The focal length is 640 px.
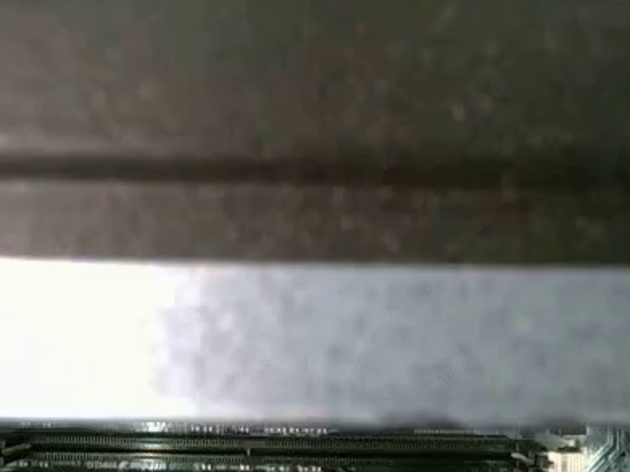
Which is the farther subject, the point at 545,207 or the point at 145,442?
the point at 145,442

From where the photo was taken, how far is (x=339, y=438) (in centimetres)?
16.7

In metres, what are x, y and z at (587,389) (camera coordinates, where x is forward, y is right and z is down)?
(0.025, 0.011, 0.006)

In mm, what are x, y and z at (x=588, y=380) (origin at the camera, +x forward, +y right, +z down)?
(25, 11, 6)

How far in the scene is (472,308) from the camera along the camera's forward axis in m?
0.025

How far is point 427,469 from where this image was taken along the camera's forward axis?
0.164 m

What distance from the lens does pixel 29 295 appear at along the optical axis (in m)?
0.033

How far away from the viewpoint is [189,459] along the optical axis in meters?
0.168

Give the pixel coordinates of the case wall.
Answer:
[355,79]

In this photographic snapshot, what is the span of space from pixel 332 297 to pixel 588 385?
11mm

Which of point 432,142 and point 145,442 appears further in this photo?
point 145,442

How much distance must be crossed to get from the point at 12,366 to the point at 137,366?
11 mm

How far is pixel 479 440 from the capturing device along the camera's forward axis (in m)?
0.166

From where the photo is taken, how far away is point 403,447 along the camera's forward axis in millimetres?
166

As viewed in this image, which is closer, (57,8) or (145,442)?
(57,8)

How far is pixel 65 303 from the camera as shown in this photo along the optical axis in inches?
1.29
